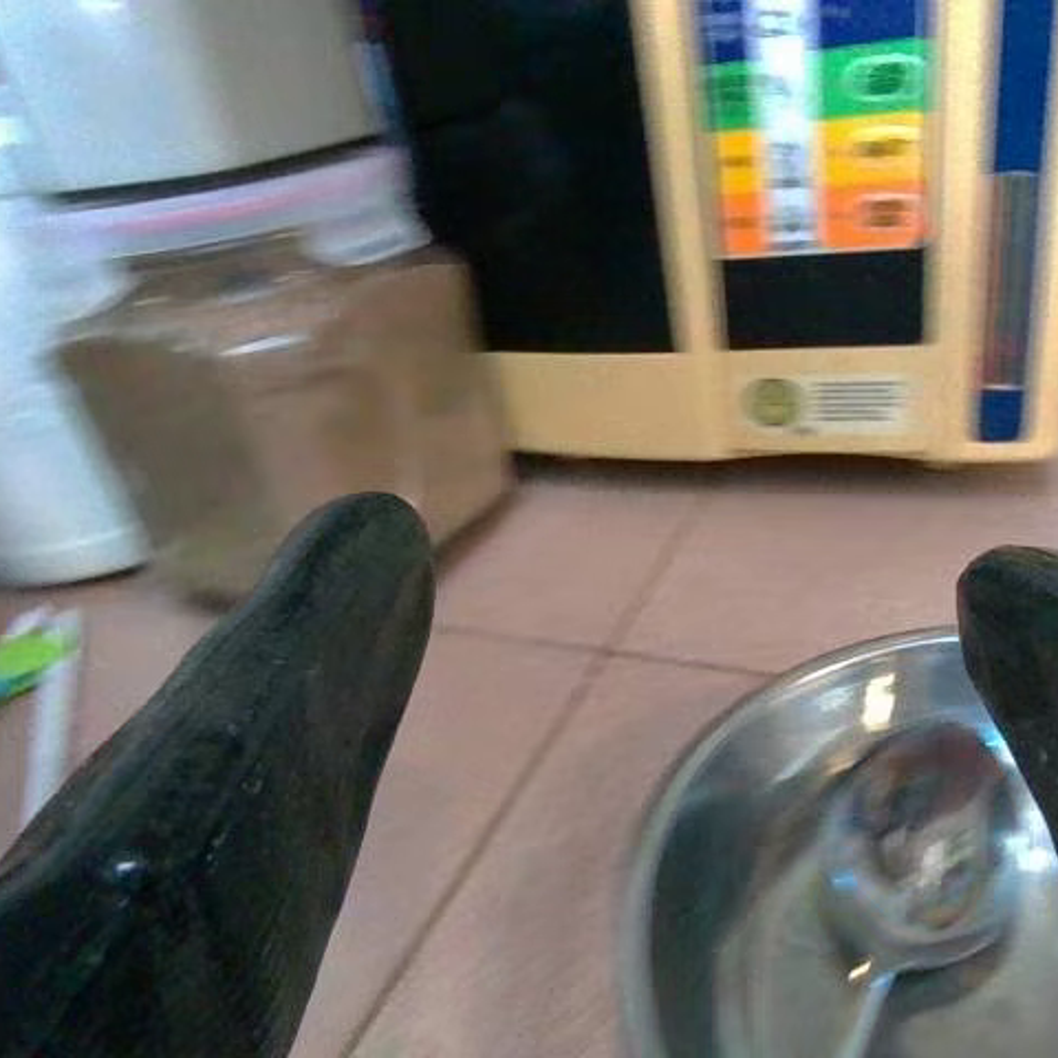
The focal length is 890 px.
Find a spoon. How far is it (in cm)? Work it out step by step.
Pixel: (918, 825)
Opposite edges: (821, 887), (1015, 892)
Span in pixels = sqrt((1015 - 821)^2 + (892 - 887)^2) = 194 px
Real span: about 4.1 cm
Depth = focal length * real span / span in pixels = 890 * 4.1 / 194 = 18.8 cm
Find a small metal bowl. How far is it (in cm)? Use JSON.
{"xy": [732, 968], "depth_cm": 16.8}
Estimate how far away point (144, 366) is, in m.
0.271
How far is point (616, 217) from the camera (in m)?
0.309
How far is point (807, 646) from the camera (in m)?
0.277
